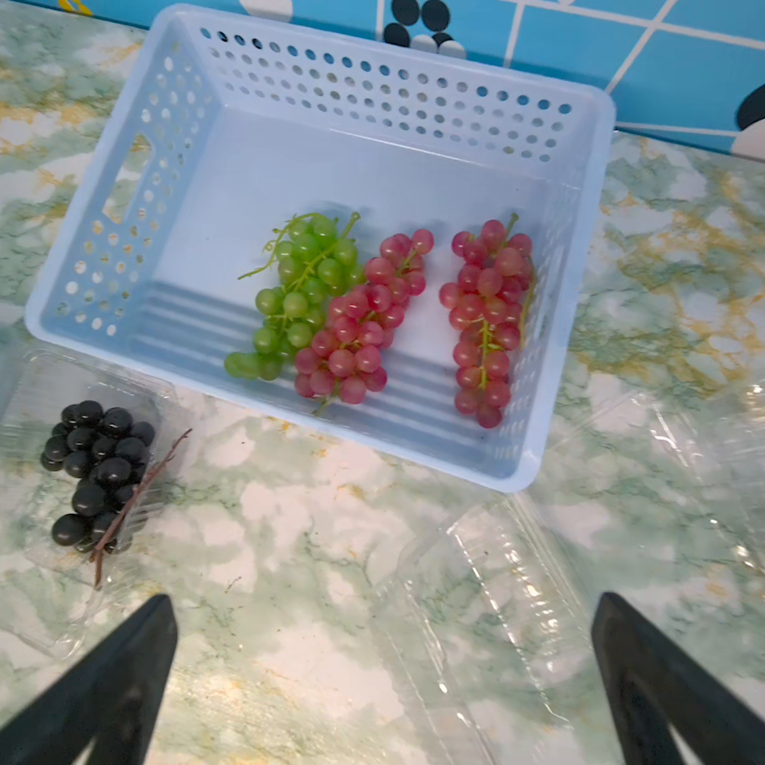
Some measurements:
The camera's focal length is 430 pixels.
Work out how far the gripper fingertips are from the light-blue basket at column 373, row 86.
It's 35.5 cm.
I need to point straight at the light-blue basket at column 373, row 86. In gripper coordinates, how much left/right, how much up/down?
It's 0.3 cm left and 12.7 cm up.
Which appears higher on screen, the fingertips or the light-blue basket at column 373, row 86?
In the camera image, the light-blue basket at column 373, row 86 appears higher than the fingertips.
